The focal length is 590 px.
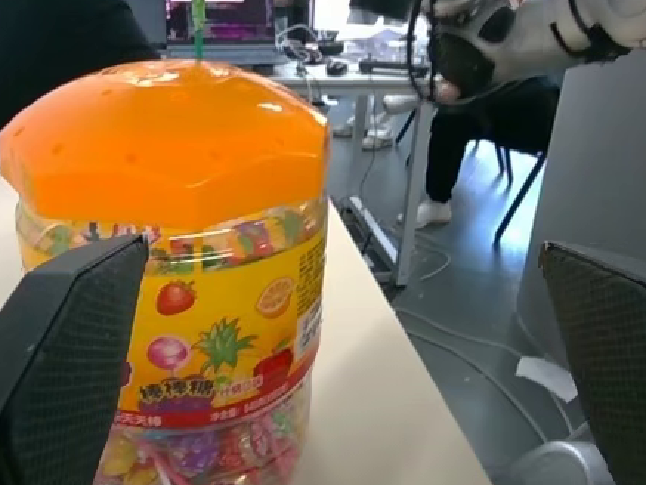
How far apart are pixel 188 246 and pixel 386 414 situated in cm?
21.1

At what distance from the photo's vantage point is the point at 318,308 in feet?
0.84

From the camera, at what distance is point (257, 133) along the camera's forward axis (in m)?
0.21

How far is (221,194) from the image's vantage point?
0.20m

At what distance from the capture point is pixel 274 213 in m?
0.21

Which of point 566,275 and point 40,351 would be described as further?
point 566,275

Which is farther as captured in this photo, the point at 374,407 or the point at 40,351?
the point at 374,407

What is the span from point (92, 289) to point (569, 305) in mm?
74

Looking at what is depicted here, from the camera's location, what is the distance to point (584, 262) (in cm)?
9.2

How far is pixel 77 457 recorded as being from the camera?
71 millimetres

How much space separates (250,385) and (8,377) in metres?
0.17

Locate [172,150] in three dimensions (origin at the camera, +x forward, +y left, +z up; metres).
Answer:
(0.200, 0.052, 0.032)

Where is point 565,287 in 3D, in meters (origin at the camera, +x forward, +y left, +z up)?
(0.099, -0.041, -0.007)

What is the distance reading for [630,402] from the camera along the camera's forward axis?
78 mm

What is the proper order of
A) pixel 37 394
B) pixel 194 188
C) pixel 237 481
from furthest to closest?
pixel 237 481 > pixel 194 188 > pixel 37 394

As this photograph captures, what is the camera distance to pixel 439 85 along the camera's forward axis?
47.8cm

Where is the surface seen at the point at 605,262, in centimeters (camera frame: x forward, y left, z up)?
(8.6, -4.1, -0.3)

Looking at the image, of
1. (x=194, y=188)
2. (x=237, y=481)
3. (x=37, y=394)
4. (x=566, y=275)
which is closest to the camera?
(x=37, y=394)

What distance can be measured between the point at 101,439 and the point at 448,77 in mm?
441

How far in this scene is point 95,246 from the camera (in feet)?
0.30

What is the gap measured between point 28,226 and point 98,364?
0.17 metres

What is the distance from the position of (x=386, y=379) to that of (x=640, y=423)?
0.32m

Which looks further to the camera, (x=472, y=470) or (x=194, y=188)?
(x=472, y=470)
